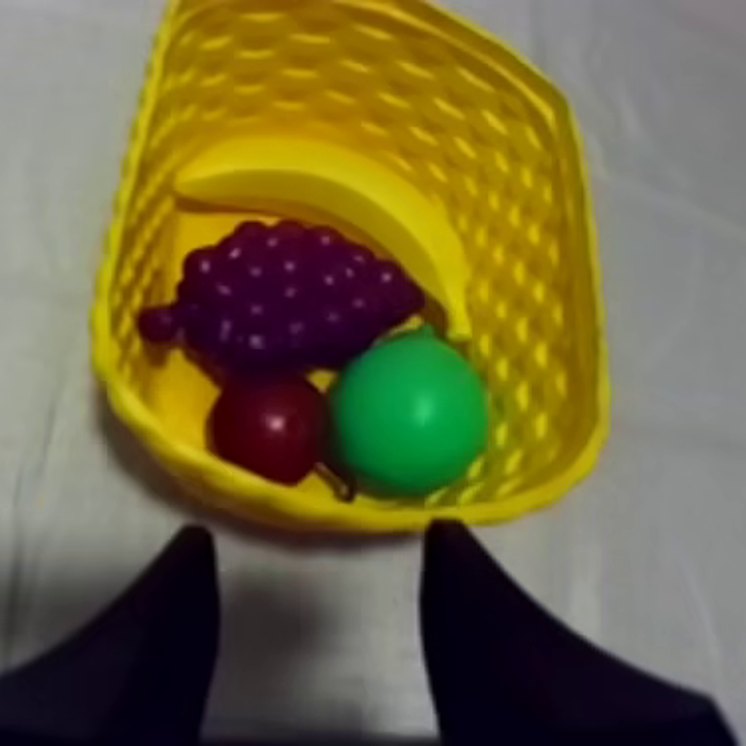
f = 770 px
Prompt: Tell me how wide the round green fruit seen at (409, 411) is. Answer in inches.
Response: 2.5 inches.

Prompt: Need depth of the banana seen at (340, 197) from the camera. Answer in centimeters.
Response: 36.1 centimeters.

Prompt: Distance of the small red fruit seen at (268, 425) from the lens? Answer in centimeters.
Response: 29.1 centimeters.

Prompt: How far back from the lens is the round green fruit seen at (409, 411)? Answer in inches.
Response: 11.6 inches.

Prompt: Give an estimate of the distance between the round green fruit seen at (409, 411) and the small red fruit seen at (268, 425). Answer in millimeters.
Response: 54 millimeters.

